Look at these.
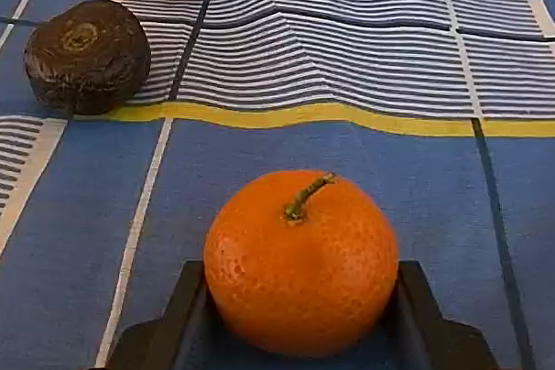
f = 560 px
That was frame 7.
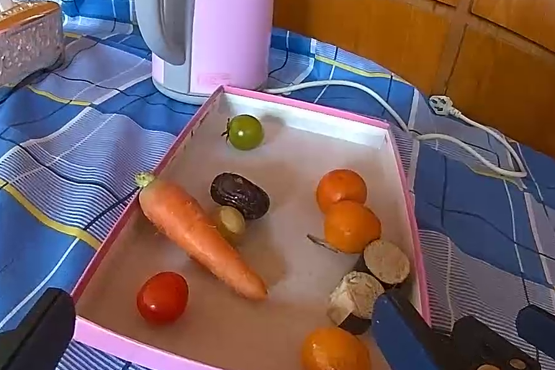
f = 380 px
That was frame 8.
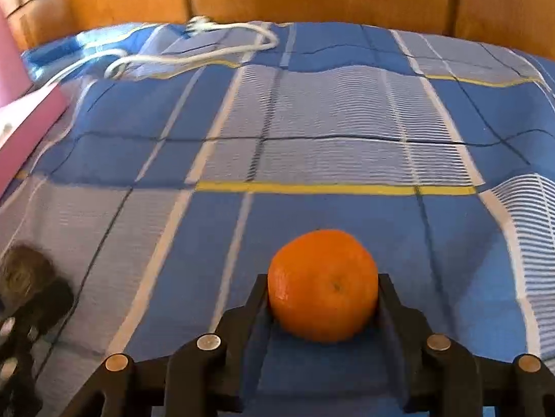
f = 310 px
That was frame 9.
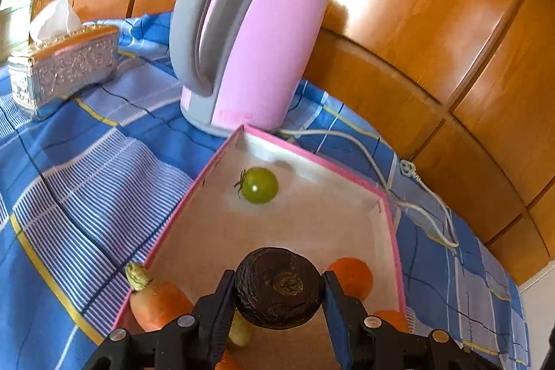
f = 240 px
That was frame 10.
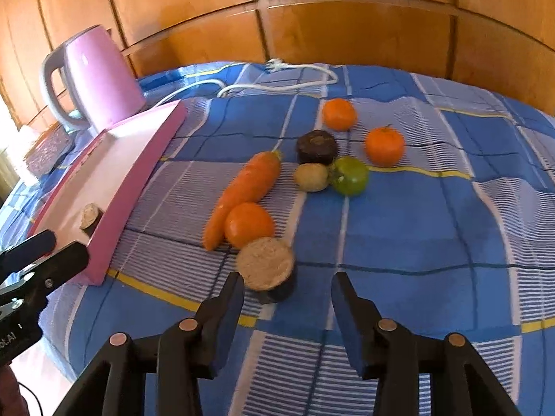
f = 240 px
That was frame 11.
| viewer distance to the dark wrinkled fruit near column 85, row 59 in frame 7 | 0.15 m. |
